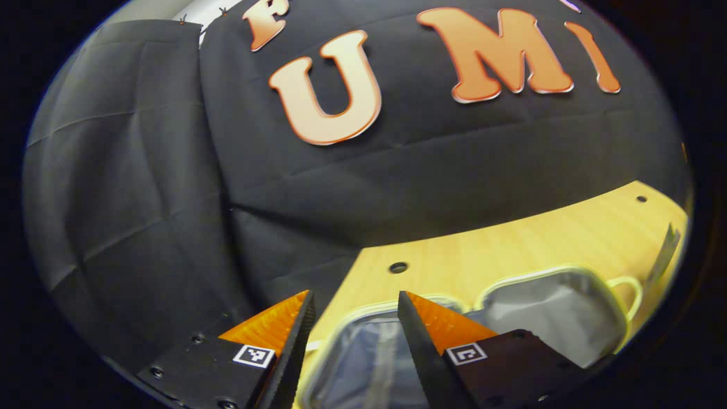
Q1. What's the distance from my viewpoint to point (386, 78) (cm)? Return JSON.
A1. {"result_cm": 49.0}

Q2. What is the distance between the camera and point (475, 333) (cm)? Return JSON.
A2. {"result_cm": 8.0}

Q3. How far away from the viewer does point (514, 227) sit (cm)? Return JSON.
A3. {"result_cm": 56.0}

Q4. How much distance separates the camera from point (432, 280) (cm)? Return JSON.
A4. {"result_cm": 47.6}

